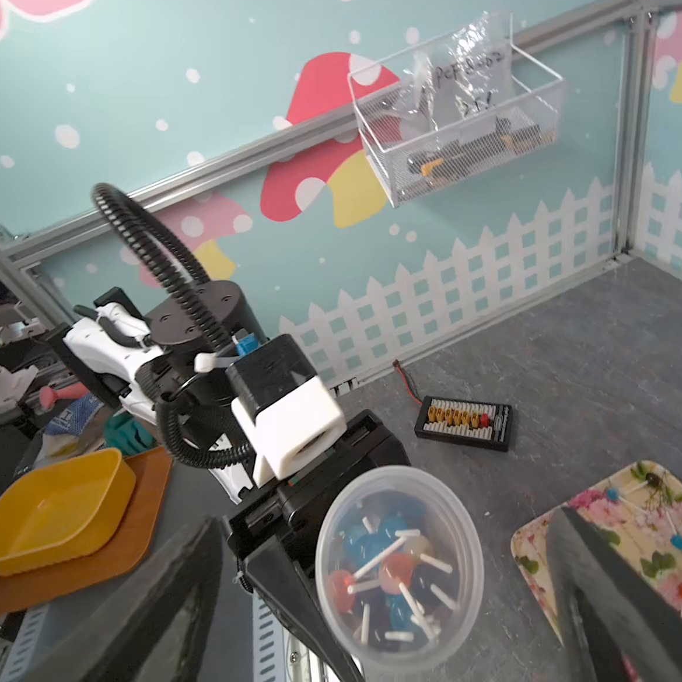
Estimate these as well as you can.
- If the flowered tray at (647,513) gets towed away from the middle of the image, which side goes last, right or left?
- left
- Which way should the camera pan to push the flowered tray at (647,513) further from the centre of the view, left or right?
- left
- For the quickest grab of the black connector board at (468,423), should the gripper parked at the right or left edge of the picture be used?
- right
